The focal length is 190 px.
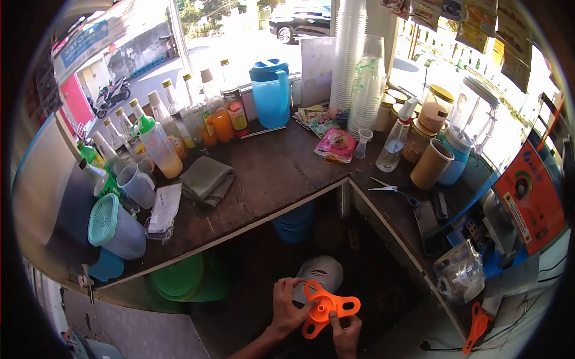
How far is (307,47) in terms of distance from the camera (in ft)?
1.65

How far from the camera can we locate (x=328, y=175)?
511 millimetres

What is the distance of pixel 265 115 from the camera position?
2.006ft

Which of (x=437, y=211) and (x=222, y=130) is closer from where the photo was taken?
(x=437, y=211)

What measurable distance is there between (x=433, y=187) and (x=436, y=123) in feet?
0.64

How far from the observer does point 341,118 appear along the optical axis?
60.4 centimetres

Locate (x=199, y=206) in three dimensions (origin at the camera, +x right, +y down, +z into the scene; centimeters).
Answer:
(-26.1, 6.9, 45.9)

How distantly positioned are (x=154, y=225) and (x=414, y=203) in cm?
72.5

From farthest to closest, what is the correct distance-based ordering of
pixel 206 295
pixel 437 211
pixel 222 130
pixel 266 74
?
1. pixel 206 295
2. pixel 222 130
3. pixel 266 74
4. pixel 437 211

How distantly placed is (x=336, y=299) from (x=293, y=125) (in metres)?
0.56

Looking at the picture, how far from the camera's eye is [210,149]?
60.9cm

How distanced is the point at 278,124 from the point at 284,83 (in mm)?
178

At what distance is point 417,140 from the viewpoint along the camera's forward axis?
20.82 inches

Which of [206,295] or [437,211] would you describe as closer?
[437,211]

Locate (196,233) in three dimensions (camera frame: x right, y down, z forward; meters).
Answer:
(-0.250, 0.132, 0.411)

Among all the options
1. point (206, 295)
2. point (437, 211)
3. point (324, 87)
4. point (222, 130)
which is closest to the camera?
point (437, 211)

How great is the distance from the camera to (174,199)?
0.48 m

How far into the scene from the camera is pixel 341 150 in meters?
0.54

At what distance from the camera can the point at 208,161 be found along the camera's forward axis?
0.52m

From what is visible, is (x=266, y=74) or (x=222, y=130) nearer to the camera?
(x=266, y=74)

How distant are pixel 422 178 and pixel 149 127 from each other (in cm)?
79.0

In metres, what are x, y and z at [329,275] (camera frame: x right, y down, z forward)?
(0.104, 0.280, 0.490)

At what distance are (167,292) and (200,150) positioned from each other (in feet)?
2.31
